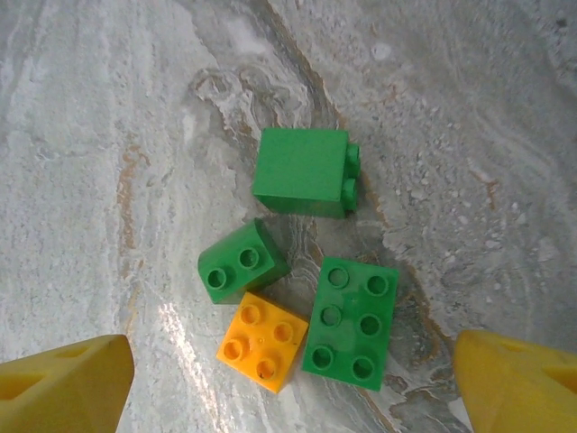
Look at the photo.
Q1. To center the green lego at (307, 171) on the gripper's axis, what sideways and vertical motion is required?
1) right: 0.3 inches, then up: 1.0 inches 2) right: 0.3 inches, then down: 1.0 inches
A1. 1) right: 0.3 inches, then up: 1.0 inches

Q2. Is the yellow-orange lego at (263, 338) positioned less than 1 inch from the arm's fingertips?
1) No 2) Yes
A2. 1) No

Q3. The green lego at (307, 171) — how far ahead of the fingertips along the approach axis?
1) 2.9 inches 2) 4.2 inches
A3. 1) 2.9 inches

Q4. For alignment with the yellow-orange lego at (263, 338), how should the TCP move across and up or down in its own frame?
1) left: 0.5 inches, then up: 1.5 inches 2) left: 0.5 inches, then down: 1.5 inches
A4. 2) left: 0.5 inches, then down: 1.5 inches

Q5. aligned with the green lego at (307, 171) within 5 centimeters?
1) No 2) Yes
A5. 2) Yes

